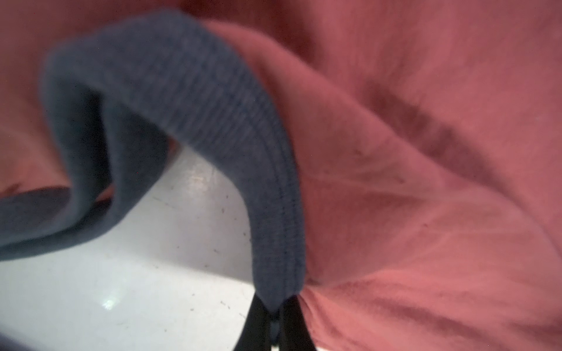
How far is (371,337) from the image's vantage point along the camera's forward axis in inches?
4.12

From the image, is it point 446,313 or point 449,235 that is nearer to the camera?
point 449,235

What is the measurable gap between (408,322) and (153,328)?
13.5cm

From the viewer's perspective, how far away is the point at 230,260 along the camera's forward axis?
0.092 meters

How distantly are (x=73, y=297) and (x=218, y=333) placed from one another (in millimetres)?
76

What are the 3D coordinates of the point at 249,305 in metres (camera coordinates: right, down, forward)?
(-0.015, 0.064, 0.103)

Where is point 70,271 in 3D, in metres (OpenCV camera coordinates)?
(-0.098, 0.044, 0.093)

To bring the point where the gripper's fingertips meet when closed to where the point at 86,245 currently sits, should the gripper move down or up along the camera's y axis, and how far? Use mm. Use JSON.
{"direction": "up", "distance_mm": 21}

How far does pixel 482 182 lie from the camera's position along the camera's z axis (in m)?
0.065

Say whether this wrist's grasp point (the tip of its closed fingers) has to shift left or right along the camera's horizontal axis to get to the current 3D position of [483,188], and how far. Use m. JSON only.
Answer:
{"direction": "right", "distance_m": 0.069}

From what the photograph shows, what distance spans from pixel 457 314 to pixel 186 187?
0.455 feet

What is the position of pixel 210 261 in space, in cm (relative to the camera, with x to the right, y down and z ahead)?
(-3.1, 3.8, 9.2)

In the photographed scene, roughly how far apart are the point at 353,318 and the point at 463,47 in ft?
0.367

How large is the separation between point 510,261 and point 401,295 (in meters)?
0.043

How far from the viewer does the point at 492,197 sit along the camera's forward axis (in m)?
0.066

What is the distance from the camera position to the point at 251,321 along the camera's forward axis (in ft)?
0.216

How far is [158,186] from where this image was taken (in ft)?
0.255

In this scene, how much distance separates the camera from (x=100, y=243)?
0.287 feet

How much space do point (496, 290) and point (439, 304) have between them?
0.023 m

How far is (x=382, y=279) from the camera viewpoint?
91 millimetres

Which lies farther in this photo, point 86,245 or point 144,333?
point 144,333

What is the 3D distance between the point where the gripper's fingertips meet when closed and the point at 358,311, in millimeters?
43

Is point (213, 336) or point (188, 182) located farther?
point (213, 336)

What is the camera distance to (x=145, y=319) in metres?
0.106

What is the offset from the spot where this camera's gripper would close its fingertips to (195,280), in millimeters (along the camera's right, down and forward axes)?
(-39, -2, 2)
